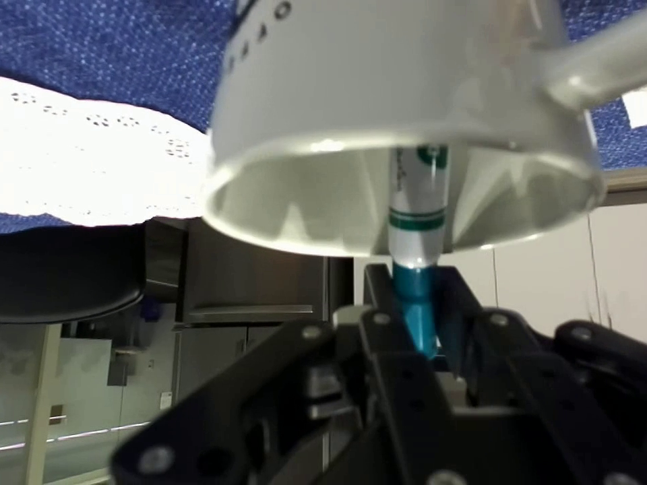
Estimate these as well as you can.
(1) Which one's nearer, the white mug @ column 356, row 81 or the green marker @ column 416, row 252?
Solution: the white mug
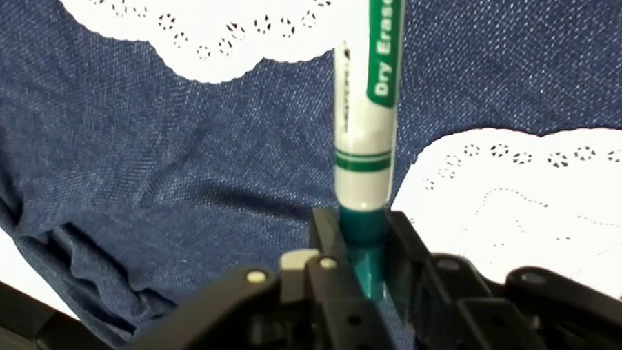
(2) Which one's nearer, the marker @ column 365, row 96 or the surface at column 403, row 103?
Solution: the marker @ column 365, row 96
